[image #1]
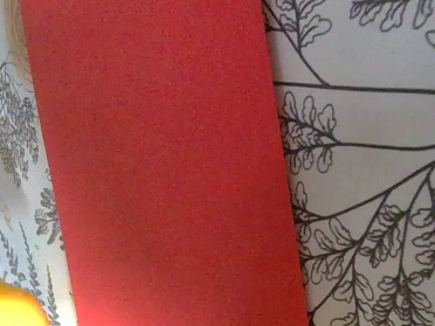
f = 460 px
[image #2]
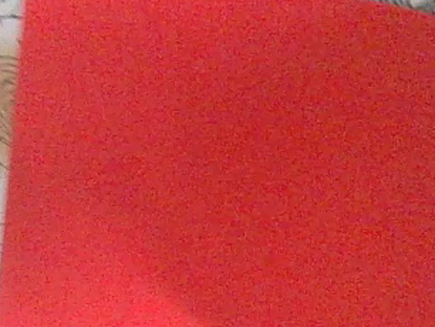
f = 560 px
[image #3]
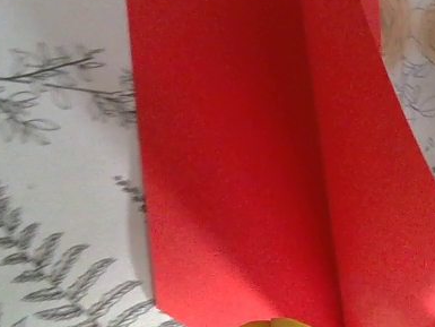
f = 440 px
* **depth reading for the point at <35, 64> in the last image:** 11 cm
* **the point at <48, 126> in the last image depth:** 11 cm
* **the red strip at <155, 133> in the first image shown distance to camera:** 10 cm
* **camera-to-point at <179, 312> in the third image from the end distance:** 10 cm
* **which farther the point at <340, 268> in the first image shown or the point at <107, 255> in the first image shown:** the point at <107, 255> in the first image shown
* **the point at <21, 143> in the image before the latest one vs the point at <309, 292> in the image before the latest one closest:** the point at <309, 292> in the image before the latest one
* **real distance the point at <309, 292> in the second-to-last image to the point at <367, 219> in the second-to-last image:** 2 cm
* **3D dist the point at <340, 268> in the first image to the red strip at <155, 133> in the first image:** 5 cm
